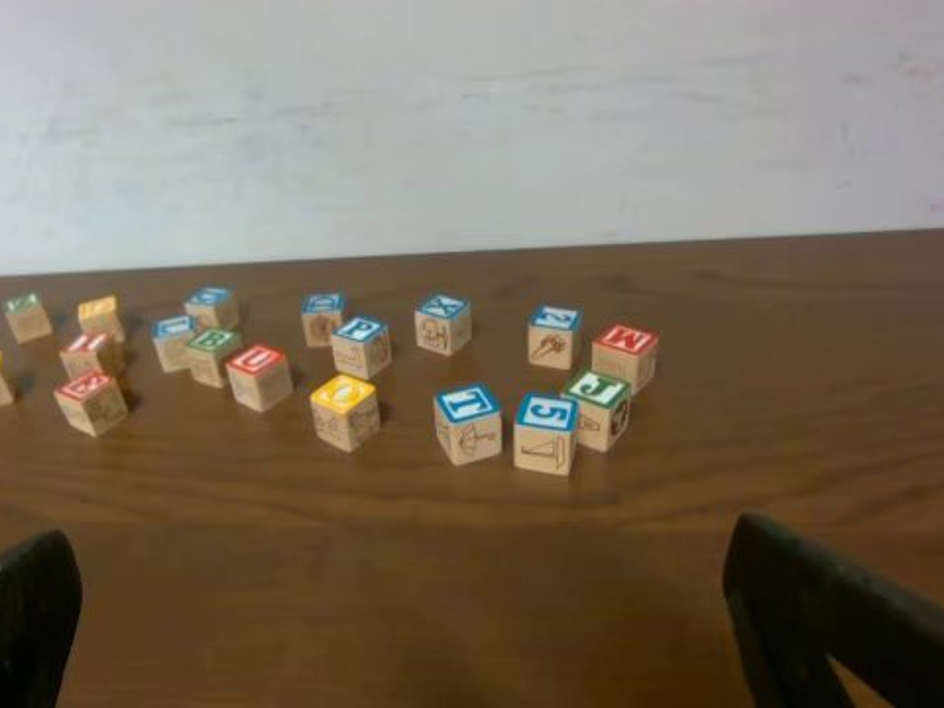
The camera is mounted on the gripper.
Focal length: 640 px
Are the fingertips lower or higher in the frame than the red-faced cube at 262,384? In the frame, the fingertips appear lower than the red-faced cube at 262,384.
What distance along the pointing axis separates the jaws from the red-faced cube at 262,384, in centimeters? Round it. About 30 centimeters, forward only.
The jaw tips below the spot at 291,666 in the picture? No.
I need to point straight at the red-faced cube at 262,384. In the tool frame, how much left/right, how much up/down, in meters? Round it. The gripper should go 0.08 meters to the left and 0.12 meters down.
